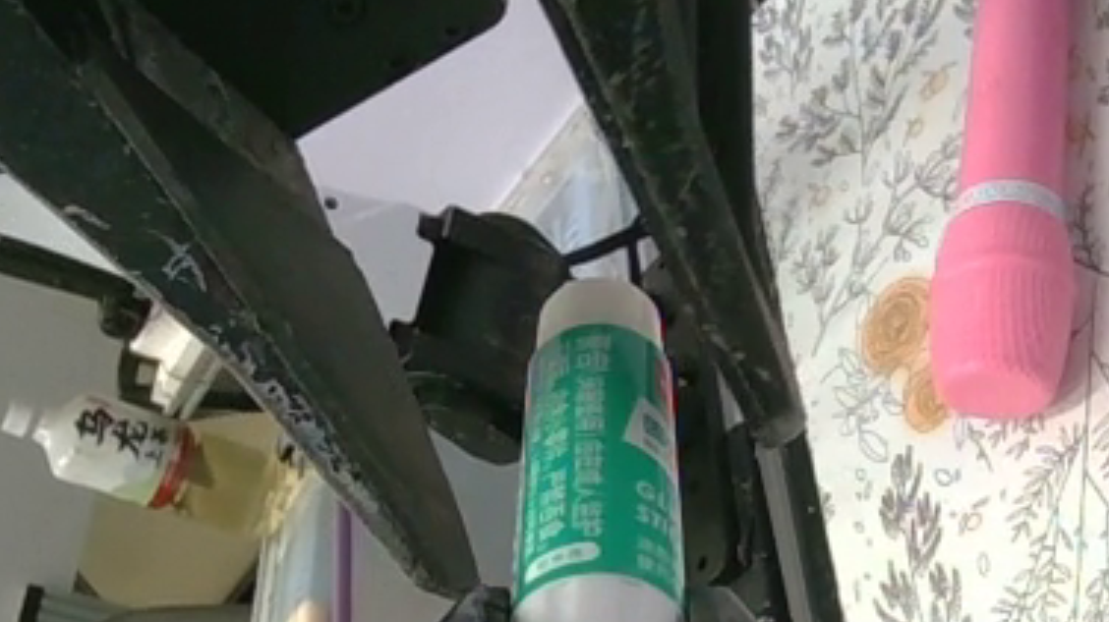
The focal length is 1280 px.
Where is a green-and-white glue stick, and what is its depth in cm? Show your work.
Position in the image: (600, 479)
Opposite edges: (517, 533), (682, 533)
Size in the image = 682 - 517 = 165 px
True size ≈ 1.8 cm
Distance from the camera = focal length * true size / size in the image = 1280 * 1.8 / 165 = 14.0 cm
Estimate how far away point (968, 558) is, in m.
0.414
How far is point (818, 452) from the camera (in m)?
0.497
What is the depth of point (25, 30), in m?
0.129
